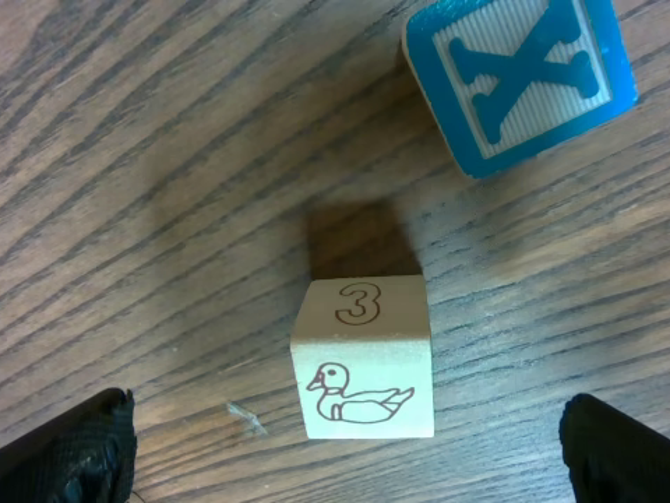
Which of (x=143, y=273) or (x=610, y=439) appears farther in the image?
(x=143, y=273)

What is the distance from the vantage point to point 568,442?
0.09m

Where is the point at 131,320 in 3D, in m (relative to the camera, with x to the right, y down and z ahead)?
(-0.060, 0.020, 0.137)

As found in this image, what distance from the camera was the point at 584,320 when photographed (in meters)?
0.12

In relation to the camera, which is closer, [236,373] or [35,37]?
[35,37]

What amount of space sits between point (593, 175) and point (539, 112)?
0.04m

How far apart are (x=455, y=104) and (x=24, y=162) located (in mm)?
111

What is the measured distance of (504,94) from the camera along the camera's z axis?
7.2 cm

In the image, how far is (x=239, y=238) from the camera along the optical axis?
12.2 cm

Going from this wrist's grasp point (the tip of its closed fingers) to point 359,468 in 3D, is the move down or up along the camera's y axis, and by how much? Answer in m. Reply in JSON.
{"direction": "down", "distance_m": 0.038}

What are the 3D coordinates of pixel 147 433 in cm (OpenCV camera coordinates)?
(-6.3, 6.1, 15.5)

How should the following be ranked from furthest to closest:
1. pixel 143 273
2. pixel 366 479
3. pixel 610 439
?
pixel 366 479 > pixel 143 273 > pixel 610 439

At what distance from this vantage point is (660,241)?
0.355 ft

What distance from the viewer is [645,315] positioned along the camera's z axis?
0.382 ft

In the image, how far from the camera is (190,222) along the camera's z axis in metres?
0.12

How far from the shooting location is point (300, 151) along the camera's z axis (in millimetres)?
111

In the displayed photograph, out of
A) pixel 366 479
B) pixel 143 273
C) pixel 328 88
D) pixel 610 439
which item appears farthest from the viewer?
pixel 366 479

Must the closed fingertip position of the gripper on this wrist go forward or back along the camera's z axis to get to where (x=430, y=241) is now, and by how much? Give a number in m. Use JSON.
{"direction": "forward", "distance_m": 0.021}

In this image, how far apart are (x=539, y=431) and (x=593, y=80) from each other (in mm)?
108

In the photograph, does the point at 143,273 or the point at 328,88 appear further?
the point at 143,273

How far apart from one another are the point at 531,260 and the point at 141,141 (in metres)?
0.10

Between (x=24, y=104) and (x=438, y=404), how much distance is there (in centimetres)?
13.8

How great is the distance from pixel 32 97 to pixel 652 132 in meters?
0.15

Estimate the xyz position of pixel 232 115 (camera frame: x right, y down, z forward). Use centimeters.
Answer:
(-2.4, -3.3, 10.9)

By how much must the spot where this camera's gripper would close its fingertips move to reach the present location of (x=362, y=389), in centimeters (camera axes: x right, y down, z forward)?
(0.1, -0.4, 0.5)

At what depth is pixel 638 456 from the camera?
6.9 centimetres

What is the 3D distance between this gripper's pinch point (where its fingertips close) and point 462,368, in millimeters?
48
